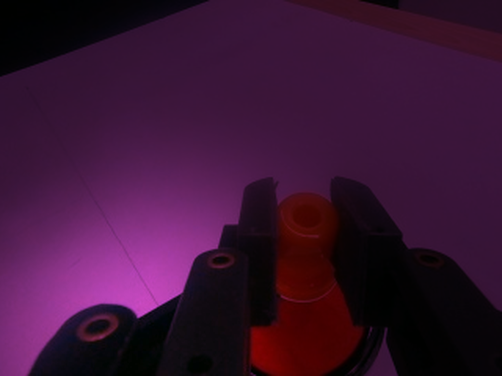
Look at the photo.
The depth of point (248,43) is 34.0 cm.
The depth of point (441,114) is 22.0 cm.
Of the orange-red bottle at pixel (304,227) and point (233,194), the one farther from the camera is point (233,194).
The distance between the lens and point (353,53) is 29.6 cm.
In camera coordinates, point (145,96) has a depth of 29.5 cm.
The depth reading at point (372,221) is 7.5 cm.
